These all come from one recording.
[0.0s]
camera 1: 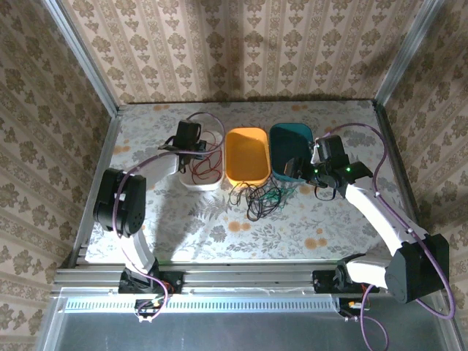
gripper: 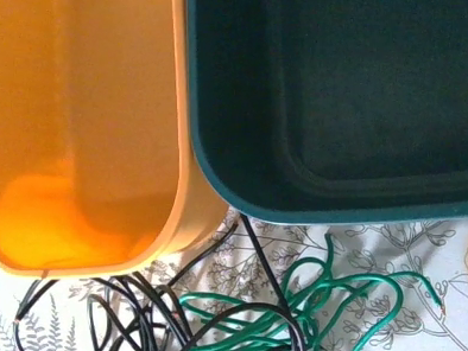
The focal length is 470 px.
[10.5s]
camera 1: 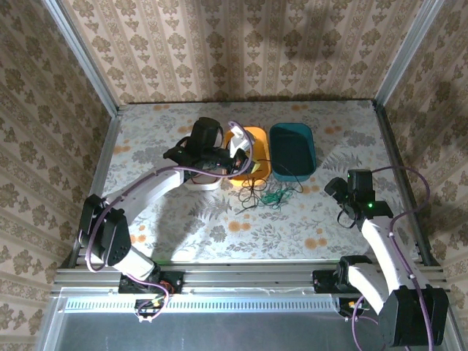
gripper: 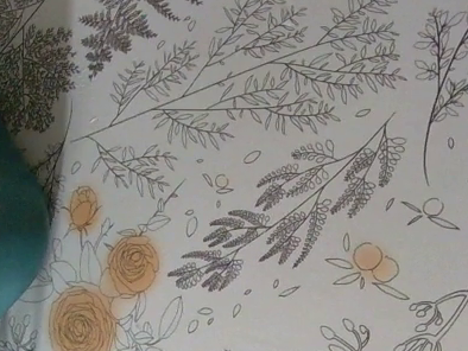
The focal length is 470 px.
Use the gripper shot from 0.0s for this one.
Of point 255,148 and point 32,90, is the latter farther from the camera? Yes
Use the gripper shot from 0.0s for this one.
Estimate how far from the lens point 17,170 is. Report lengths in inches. About 12.3 inches
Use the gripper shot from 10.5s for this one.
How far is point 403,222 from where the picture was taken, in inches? About 6.5 inches
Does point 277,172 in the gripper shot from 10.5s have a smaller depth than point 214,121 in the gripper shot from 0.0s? Yes
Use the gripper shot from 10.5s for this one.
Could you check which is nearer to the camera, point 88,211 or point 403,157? Point 403,157
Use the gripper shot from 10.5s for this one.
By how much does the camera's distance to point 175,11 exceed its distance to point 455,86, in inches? About 2.1 inches
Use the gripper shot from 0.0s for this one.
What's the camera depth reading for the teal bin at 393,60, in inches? About 9.1 inches
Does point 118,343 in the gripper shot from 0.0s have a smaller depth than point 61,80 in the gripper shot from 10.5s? No
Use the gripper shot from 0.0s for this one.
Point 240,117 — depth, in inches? About 9.3 inches
